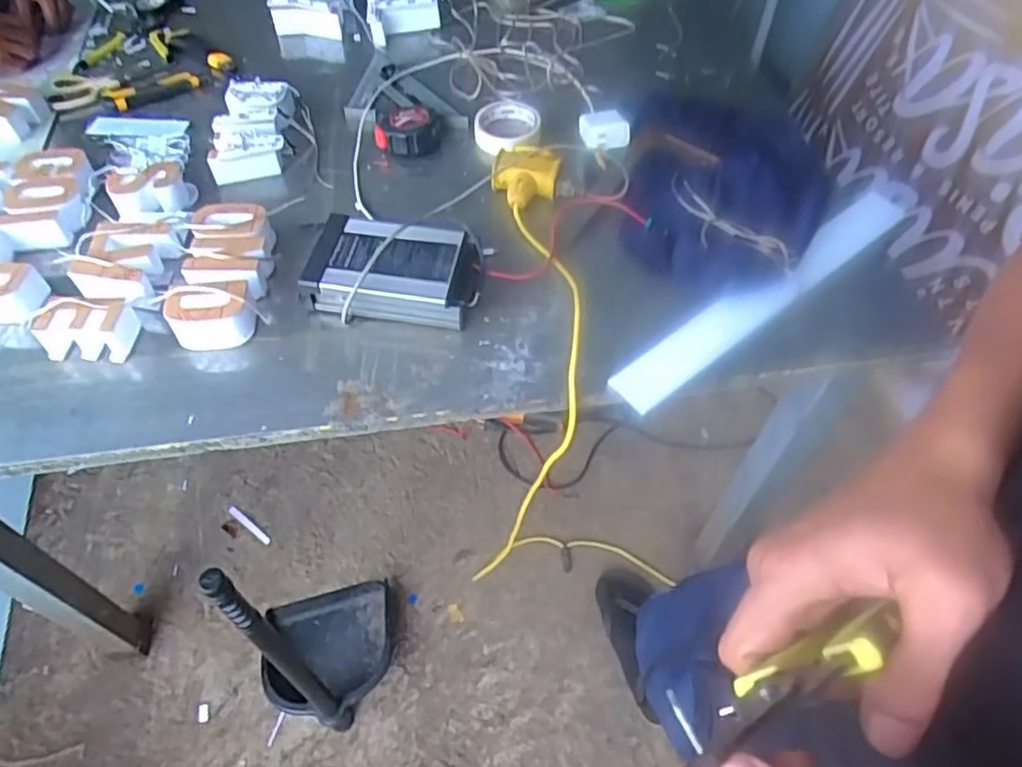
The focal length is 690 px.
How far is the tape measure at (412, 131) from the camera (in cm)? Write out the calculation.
Edge pixels: (373, 131), (442, 131)
True size ≈ 9.5 cm
Size in the image = 442 - 373 = 69 px
Distance from the camera = focal length × true size / size in the image = 690 × 9.5 / 69 = 95.0 cm
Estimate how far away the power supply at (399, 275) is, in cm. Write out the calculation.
Edge pixels: (305, 263), (482, 285)
True size ≈ 19.7 cm
Size in the image = √((482 - 305)² + (285 - 263)²) = 178 px
Distance from the camera = focal length × true size / size in the image = 690 × 19.7 / 178 = 76.4 cm
